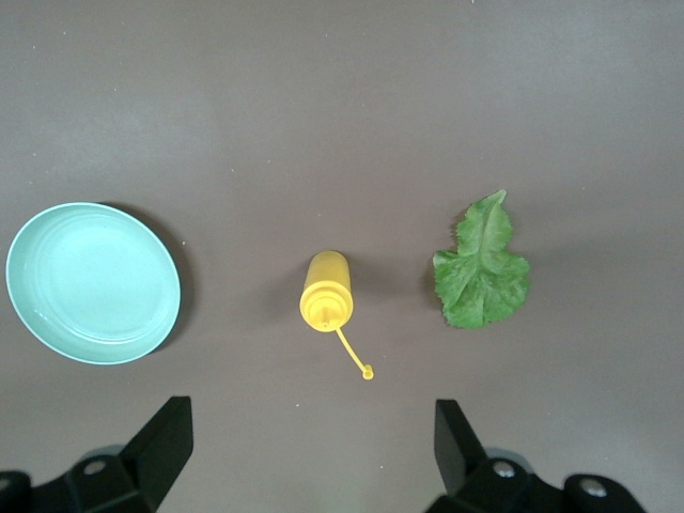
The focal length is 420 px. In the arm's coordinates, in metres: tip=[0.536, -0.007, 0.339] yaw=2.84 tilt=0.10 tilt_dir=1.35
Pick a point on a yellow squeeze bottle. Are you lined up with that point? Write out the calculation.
Yellow squeeze bottle: at (326, 304)
Spot straight below the gripper: (330, 247)
Error right in the picture ≈ -0.001 m
Error up in the picture ≈ -0.020 m
Picture right, in the arm's axes = (cos(yaw), sin(yaw)) = (cos(2.84), sin(2.84)) = (-0.955, 0.297)
Picture up, in the arm's axes = (-sin(yaw), cos(yaw)) = (-0.297, -0.955)
Move = error right × picture right + error up × picture up = -0.001 × (-0.955, 0.297) + (-0.020) × (-0.297, -0.955) = (0.007, 0.019) m
New position = tip + move = (0.536, -0.007) + (0.007, 0.019) = (0.543, 0.012) m
Length of the move = √(0.007² + 0.019²) = 0.02025 m
Lined up (within 0.02 m)? 0.02025 ≥ 0.02, so no
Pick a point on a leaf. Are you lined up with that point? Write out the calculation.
Leaf: at (481, 282)
Spot straight below the gripper: (330, 247)
Error right in the picture ≈ 0.182 m
Error up in the picture ≈ -0.044 m
Picture right, in the arm's axes = (cos(yaw), sin(yaw)) = (cos(2.84), sin(2.84)) = (-0.955, 0.297)
Picture up, in the arm's axes = (-sin(yaw), cos(yaw)) = (-0.297, -0.955)
Move = error right × picture right + error up × picture up = 0.182 × (-0.955, 0.297) + (-0.044) × (-0.297, -0.955) = (-0.161, 0.096) m
New position = tip + move = (0.536, -0.007) + (-0.161, 0.096) = (0.375, 0.089) m
Length of the move = √((-0.161)² + 0.096²) = 0.187 m
Lined up (within 0.02 m)? 0.187 ≥ 0.02, so no
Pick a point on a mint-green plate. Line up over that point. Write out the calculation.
Mint-green plate: at (93, 285)
Spot straight below the gripper: (330, 247)
Error right in the picture ≈ -0.288 m
Error up in the picture ≈ -0.041 m
Picture right, in the arm's axes = (cos(yaw), sin(yaw)) = (cos(2.84), sin(2.84)) = (-0.955, 0.297)
Picture up, in the arm's axes = (-sin(yaw), cos(yaw)) = (-0.297, -0.955)
Move = error right × picture right + error up × picture up = -0.288 × (-0.955, 0.297) + (-0.041) × (-0.297, -0.955) = (0.287, -0.046) m
New position = tip + move = (0.536, -0.007) + (0.287, -0.046) = (0.823, -0.053) m
Length of the move = √(0.287² + (-0.046)²) = 0.291 m
Already lined up (within 0.02 m)? 0.291 ≥ 0.02, so no
